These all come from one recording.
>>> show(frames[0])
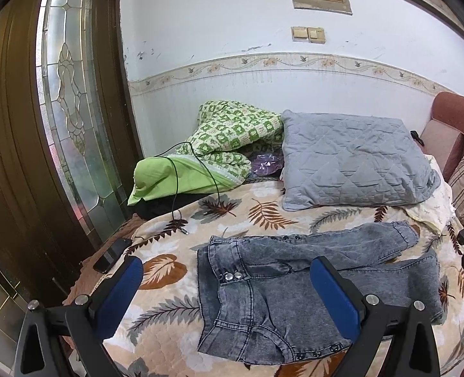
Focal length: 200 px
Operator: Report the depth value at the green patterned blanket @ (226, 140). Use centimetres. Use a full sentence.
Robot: The green patterned blanket @ (226, 140) appears at a camera distance of 71.5cm.
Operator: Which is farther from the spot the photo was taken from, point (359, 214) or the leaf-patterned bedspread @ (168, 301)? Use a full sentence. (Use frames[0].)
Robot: Of point (359, 214) and the leaf-patterned bedspread @ (168, 301), the one sitting further away is point (359, 214).
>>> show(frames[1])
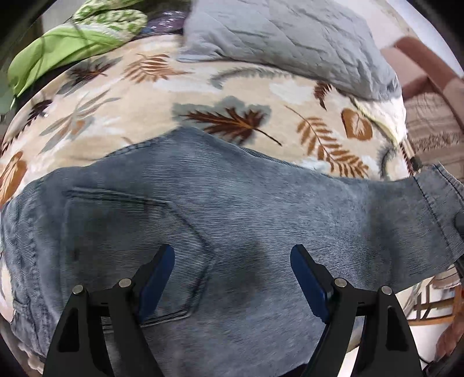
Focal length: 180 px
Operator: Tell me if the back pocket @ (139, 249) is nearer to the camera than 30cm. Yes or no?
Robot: Yes
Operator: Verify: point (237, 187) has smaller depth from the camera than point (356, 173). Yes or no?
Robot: Yes
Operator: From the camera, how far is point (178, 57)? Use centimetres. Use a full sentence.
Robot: In this image, the depth of point (178, 57) is roughly 30.0cm.
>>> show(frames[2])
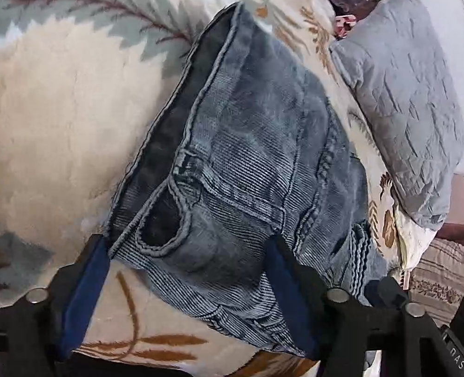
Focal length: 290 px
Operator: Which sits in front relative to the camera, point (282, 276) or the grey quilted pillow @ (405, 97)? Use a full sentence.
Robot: In the depth comparison of point (282, 276) and the grey quilted pillow @ (405, 97), the closer one is point (282, 276).
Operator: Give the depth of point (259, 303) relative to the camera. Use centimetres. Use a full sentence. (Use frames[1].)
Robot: Point (259, 303) appears at a camera distance of 12.7cm.
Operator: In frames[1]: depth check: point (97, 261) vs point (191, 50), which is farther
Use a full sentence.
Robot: Given point (97, 261) and point (191, 50), the farther one from the lens is point (191, 50).
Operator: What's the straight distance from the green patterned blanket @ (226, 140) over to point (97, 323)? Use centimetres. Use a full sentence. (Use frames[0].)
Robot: The segment joining the green patterned blanket @ (226, 140) and point (97, 323) has a length of 70.3cm.
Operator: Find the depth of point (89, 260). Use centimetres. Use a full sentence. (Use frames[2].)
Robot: Along the camera's viewing axis, point (89, 260) is 9.0cm out.
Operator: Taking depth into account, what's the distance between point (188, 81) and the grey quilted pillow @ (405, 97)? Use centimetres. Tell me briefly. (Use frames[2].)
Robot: Straight-line distance, point (188, 81) to the grey quilted pillow @ (405, 97): 61.5cm.
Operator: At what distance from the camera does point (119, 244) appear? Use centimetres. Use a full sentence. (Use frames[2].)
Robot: The depth of point (119, 244) is 11.5cm.
